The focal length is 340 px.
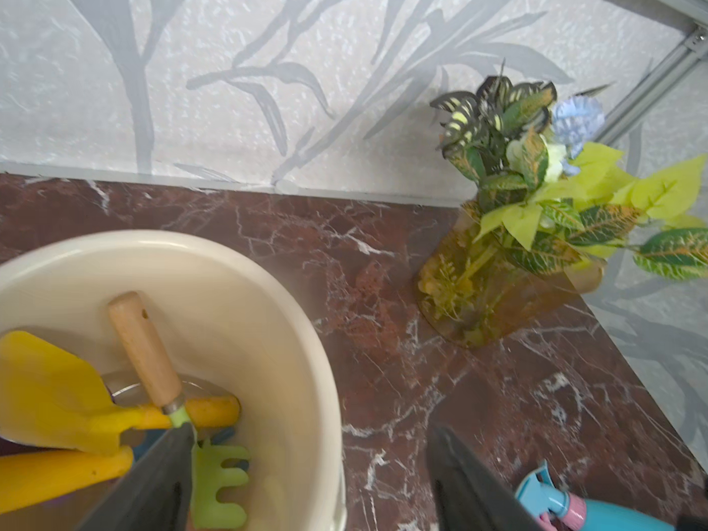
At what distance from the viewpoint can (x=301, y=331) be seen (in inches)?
8.44

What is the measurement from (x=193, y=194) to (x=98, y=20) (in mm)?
212

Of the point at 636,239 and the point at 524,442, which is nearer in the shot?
the point at 636,239

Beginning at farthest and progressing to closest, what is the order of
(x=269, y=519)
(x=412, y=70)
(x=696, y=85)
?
(x=696, y=85)
(x=412, y=70)
(x=269, y=519)

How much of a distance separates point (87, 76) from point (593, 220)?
599 mm

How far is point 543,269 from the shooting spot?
0.376 m

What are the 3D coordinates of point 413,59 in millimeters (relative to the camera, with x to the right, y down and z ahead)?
(81, -275, 489)

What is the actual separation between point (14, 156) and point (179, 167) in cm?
20.6

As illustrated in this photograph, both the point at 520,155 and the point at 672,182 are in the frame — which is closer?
the point at 520,155

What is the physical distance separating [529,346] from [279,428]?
0.454 metres

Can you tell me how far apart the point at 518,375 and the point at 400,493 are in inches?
10.06

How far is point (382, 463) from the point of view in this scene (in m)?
0.378

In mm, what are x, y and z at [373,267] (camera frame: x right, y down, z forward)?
(26, 2, 534)

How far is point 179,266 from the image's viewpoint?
220mm

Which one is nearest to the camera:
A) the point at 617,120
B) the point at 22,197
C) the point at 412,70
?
the point at 22,197

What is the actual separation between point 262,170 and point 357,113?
0.570 feet

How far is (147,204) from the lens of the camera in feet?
1.391

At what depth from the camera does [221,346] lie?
0.283 m

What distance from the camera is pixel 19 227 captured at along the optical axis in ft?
1.109

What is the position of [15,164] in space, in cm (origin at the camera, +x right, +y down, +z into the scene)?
(-44.0, -12.3, 38.0)

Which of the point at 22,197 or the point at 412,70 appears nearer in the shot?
the point at 22,197

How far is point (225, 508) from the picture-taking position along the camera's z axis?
0.253m

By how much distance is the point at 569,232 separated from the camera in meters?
0.417
